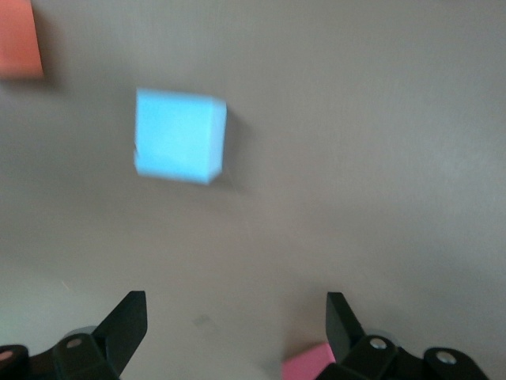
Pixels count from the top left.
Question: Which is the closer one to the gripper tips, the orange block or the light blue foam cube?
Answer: the light blue foam cube

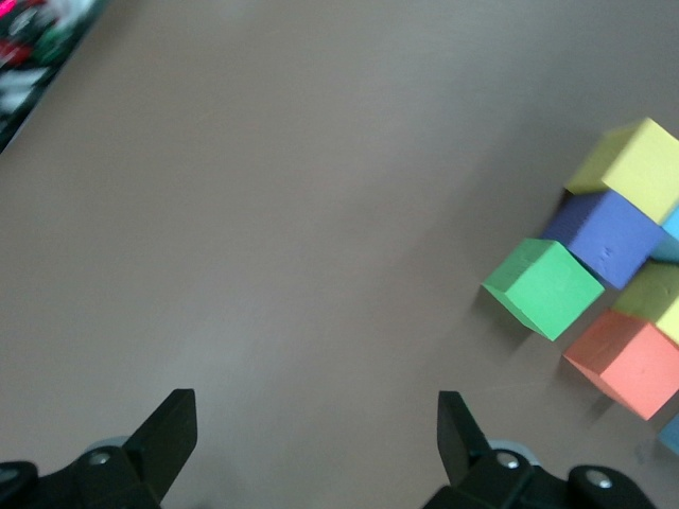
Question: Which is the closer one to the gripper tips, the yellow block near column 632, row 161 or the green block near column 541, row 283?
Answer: the green block

